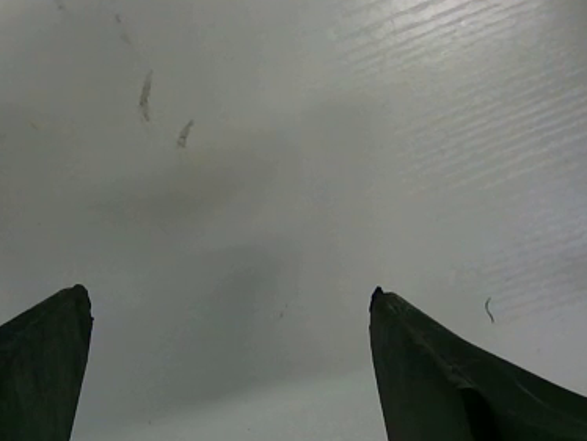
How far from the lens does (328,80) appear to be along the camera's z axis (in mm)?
192

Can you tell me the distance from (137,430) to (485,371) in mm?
172

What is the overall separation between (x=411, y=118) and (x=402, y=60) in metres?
0.018

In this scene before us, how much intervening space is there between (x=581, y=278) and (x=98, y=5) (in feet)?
0.592

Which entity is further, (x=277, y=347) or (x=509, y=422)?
(x=277, y=347)

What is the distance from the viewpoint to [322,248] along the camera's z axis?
0.209m

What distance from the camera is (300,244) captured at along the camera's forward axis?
0.684 ft

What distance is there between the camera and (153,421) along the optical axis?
0.230 metres

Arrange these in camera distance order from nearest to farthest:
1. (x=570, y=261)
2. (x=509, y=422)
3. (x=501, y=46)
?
(x=509, y=422) < (x=501, y=46) < (x=570, y=261)

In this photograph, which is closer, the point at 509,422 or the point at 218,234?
the point at 509,422

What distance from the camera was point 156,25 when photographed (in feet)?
0.613

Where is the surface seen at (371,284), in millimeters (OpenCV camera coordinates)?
(26, 22, 213)

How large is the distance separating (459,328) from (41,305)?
0.145 meters

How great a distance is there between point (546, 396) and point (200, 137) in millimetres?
139

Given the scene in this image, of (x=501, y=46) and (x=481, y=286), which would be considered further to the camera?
(x=481, y=286)

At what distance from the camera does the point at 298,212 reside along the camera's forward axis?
8.08 inches

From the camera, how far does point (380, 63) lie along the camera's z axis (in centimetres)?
19.1

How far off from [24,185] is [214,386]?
9.8 cm

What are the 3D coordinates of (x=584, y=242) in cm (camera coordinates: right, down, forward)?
(9.6, 0.7, 20.8)

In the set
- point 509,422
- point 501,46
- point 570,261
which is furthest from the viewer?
point 570,261

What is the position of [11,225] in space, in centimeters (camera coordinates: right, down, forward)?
(-9.7, 0.2, 20.6)

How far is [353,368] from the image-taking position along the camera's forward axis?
223 millimetres

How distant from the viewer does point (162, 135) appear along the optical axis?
197mm
